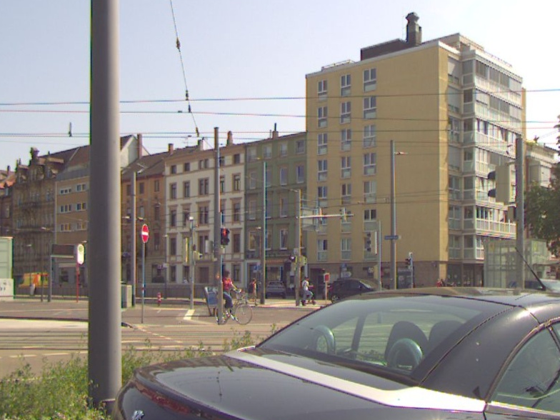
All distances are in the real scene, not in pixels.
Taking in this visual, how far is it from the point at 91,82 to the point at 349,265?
218 feet

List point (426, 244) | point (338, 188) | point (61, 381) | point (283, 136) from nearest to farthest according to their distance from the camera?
point (61, 381)
point (426, 244)
point (338, 188)
point (283, 136)

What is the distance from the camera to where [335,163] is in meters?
73.6

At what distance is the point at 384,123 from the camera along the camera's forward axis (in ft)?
230

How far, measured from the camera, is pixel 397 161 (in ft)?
226

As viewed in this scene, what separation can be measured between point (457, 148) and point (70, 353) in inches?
2590

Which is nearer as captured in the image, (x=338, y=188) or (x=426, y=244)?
(x=426, y=244)

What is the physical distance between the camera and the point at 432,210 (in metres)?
66.0

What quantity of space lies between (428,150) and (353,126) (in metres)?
9.08

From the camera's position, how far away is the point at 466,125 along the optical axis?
6948 cm

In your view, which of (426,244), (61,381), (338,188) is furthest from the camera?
(338,188)

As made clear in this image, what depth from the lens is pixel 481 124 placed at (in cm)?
7152

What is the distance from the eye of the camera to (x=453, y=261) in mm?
68562

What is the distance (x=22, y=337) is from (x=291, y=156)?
62134mm

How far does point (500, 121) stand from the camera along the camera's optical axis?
74.2m

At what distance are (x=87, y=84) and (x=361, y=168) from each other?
66.9 meters

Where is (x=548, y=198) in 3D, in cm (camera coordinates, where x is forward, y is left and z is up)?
(6367, -2367, 84)

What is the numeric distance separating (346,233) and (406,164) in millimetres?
9444

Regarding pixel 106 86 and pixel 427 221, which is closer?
pixel 106 86

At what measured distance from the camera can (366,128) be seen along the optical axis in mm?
71684

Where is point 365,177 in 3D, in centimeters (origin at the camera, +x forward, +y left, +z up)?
(7103, -843, 304)

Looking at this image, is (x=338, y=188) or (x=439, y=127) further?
(x=338, y=188)

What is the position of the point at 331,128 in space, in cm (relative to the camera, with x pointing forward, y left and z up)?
(7408, -530, 809)
